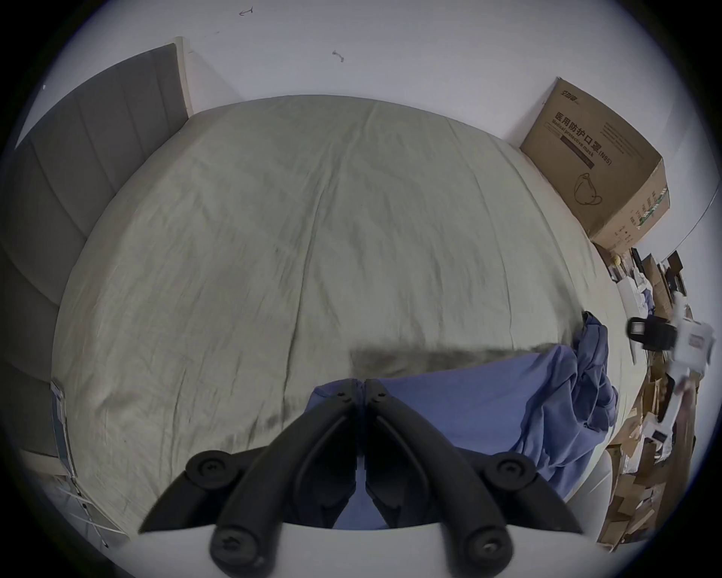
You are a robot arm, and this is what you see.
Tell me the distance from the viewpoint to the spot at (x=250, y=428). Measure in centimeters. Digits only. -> 14.3
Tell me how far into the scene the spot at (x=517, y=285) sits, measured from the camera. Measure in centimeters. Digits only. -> 26.4
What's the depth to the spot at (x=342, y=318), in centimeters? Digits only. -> 20.3
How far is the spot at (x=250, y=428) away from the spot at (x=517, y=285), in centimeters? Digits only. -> 37.2
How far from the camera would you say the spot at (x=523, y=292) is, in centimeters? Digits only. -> 26.1
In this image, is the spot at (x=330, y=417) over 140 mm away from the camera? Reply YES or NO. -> NO
